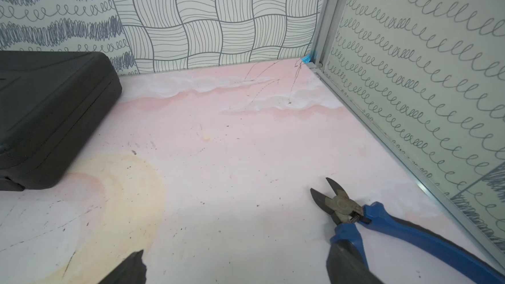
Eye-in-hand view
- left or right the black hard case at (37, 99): left
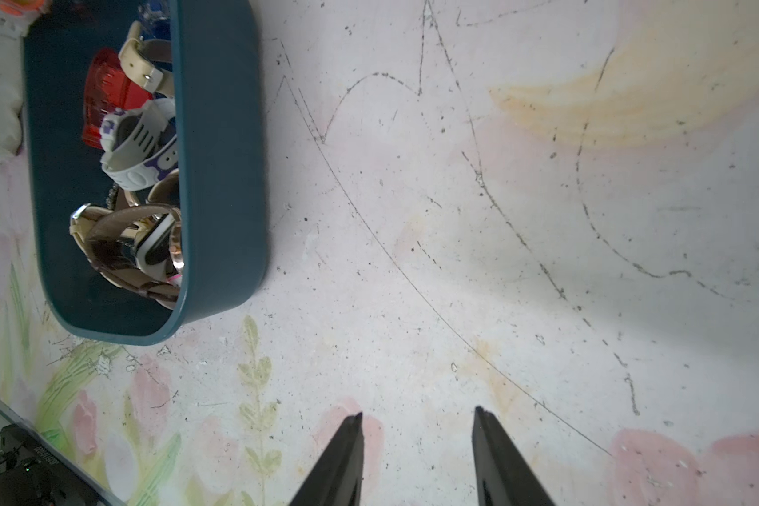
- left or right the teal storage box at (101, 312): left
